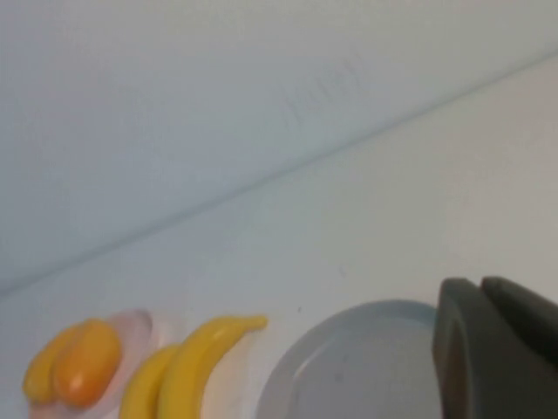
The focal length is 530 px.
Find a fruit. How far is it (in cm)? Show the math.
Location: (84, 368)
Edge pixels: (63, 401), (112, 327)
Size in pixels = √((112 − 63)² + (401 − 327)²) = 89 px
Actual size ≈ 10.8 cm
Distance from the camera = focal length × actual size ÷ size in pixels = 530 × 10.8 ÷ 89 = 64.3 cm
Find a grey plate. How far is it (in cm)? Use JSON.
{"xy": [363, 366], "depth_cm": 44.6}
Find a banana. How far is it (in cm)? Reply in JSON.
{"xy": [200, 353], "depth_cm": 54.0}
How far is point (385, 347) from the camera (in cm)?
44.8
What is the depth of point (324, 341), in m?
0.48
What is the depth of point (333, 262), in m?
0.59
